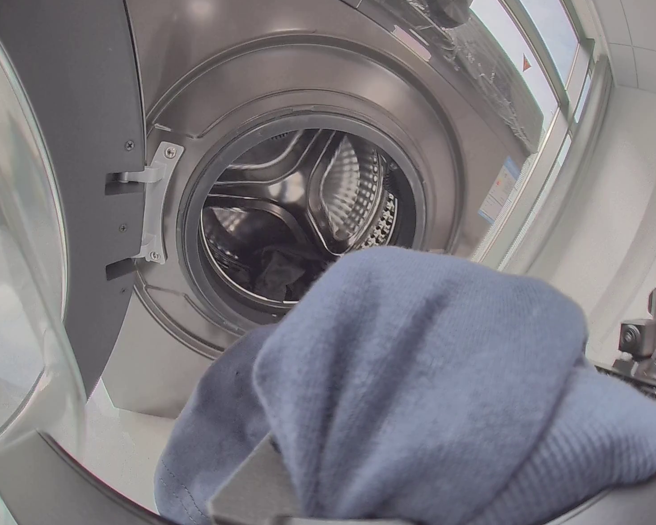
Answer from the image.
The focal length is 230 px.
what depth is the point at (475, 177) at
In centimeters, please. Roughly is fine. 28 centimeters
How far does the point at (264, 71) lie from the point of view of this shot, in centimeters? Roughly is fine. 17 centimeters
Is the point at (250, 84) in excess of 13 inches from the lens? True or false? False
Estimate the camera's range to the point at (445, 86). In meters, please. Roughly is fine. 0.20 meters
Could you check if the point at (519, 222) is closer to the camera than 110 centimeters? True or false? False
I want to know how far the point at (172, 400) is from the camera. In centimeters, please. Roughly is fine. 35 centimeters
